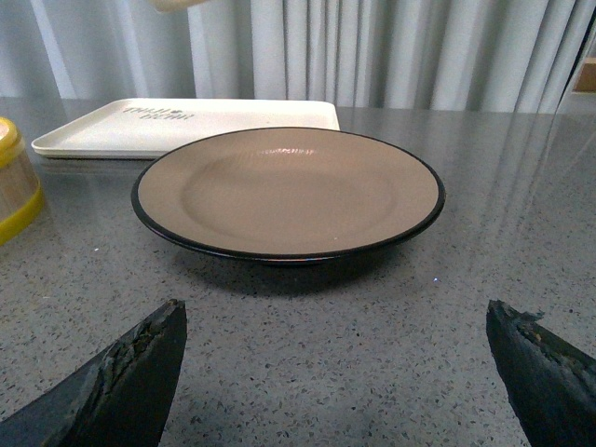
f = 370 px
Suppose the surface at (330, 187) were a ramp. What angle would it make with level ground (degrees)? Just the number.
11
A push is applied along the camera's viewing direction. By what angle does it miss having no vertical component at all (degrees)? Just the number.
30
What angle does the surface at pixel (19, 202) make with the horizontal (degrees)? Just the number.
86
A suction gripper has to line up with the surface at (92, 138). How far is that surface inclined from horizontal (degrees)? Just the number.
2
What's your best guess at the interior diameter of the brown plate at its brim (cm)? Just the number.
20.2
